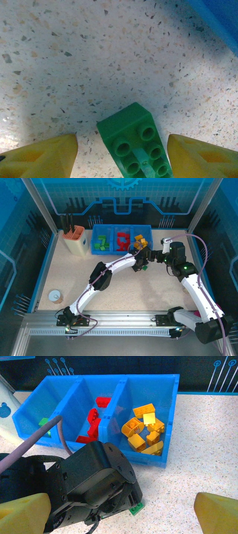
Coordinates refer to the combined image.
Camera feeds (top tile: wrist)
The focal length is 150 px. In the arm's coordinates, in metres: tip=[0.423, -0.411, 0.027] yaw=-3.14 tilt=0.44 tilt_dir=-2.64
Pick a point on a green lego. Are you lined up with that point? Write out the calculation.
Green lego: pixel (132, 144)
Spot straight below the gripper: (121, 141)
Offset right in the picture: about 0.003 m
Offset up in the picture: about 0.004 m
Picture right, in the arm's axes = (cos(yaw), sin(yaw)) = (cos(-3.14), sin(-3.14)) = (-1.000, -0.002)
Picture up, in the arm's axes = (-sin(yaw), cos(yaw)) = (0.002, -1.000)
Move = offset right * picture right + offset up * picture up = 0.003 * (-1.000, -0.002) + 0.004 * (0.002, -1.000) = (-0.003, -0.004) m
Goal = tip + move = (0.423, -0.411) + (-0.003, -0.004) = (0.420, -0.415) m
Length of the move = sqrt((-0.003)^2 + (-0.004)^2) = 0.005 m
Lined up (within 0.02 m)? 0.005 < 0.02, so yes
